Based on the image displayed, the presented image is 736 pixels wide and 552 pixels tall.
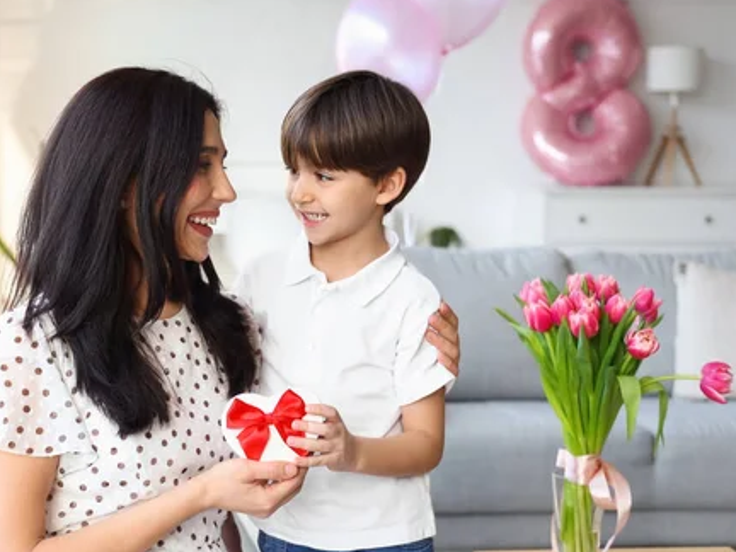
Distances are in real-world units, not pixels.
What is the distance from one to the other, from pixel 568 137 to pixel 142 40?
204 centimetres

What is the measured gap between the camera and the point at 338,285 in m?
1.90

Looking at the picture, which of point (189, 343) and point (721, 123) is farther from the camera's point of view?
point (721, 123)

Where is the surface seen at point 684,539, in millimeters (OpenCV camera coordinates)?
(786, 655, 3385)

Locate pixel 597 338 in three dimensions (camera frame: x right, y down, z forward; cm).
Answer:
(38, 10, 227)

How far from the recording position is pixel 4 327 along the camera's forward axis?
4.80ft

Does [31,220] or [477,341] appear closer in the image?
[31,220]

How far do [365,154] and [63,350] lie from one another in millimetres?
546

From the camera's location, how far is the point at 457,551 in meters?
3.35

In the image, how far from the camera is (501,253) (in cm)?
390

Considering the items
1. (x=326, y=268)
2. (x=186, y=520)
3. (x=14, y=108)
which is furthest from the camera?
(x=14, y=108)

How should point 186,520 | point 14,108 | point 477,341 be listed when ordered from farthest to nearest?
point 14,108
point 477,341
point 186,520

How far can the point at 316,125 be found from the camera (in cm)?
184

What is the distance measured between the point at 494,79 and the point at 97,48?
1882 mm

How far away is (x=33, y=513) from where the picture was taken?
4.59 ft

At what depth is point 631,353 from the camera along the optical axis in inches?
87.9

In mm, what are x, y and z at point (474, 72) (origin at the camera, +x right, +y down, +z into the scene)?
(511, -977, 6476)

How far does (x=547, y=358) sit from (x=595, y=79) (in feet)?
13.9

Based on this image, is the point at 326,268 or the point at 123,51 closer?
the point at 326,268

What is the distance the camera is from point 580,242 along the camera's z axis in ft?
20.2

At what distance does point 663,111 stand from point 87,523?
219 inches

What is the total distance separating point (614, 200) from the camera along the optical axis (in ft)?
20.3

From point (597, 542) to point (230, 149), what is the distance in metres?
4.24
